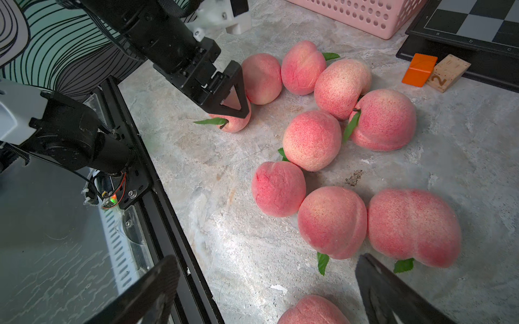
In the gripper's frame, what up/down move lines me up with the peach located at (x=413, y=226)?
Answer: down by 3.8 cm
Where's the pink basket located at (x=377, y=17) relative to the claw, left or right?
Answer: right
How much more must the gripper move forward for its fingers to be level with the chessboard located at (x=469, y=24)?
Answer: 24.9 cm
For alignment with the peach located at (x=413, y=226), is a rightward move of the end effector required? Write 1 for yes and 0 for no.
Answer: 1
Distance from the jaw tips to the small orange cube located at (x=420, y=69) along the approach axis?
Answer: 22.9 cm
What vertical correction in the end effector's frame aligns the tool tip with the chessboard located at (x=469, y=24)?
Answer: up by 13.5 cm
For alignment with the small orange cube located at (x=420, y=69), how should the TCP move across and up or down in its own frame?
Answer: right by 22.3 cm, then up by 8.1 cm
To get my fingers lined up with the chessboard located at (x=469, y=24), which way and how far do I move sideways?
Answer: right by 28.6 cm
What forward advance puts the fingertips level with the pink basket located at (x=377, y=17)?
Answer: 31.7 cm
